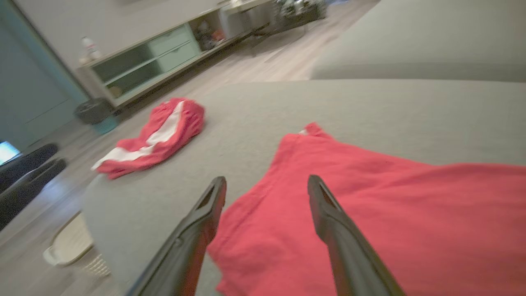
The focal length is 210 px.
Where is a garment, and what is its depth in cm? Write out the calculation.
Pixel: (176, 121)
Opposite edges: (108, 175), (197, 104)
Span in the image = √((197 − 108)² + (175 − 104)²) = 114 px
True span ≈ 22.6 cm
Distance from the camera = focal length × true span ÷ span in the image = 210 × 22.6 ÷ 114 = 41.6 cm
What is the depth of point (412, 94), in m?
0.291
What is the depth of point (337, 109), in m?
0.317
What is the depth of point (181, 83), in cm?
232.0
